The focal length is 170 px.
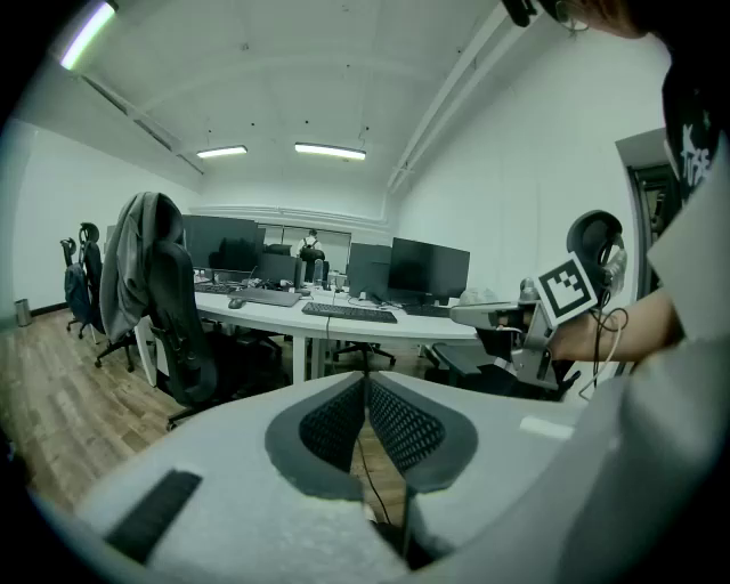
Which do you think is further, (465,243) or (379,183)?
(379,183)

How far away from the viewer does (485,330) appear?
0.214 m

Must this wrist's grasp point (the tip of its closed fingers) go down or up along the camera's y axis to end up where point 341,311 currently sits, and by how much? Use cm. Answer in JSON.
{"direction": "down", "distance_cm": 5.0}

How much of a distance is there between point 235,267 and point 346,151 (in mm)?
2501

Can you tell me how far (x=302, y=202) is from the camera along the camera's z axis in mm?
3476

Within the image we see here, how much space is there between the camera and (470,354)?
91.1cm

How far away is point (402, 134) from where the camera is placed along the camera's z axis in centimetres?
222.8

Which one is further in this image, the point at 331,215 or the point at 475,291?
the point at 331,215

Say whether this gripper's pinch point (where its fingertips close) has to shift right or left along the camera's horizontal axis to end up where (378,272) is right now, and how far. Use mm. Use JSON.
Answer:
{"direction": "right", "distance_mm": 81}

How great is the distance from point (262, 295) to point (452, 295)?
1.254 m

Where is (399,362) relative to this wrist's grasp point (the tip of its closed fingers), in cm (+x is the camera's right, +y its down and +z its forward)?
(39.1, 80.1, 180.2)

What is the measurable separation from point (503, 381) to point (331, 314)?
946 millimetres

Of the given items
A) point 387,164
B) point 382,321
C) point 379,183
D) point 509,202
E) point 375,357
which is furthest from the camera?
point 379,183

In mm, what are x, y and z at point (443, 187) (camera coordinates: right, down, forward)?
(1048, -1386, 2023)

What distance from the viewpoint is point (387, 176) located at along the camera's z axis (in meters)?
3.381

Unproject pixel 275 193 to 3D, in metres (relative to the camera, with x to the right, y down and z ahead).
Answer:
(-2.036, -2.176, 3.333)

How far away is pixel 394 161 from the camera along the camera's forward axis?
2.900 m

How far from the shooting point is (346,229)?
3.835 m

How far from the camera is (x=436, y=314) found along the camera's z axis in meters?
1.013

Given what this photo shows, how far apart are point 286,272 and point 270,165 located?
364.5 centimetres

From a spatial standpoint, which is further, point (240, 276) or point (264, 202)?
point (264, 202)

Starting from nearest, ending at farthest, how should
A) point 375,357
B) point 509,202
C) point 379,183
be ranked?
point 509,202
point 375,357
point 379,183

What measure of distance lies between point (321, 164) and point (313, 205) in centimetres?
93.1

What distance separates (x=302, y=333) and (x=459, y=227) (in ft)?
5.975

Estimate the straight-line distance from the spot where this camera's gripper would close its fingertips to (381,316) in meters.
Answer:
0.714

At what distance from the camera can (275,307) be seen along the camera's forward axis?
2.507ft

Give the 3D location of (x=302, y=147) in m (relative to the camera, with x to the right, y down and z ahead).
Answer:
(-1.005, -2.271, 2.201)
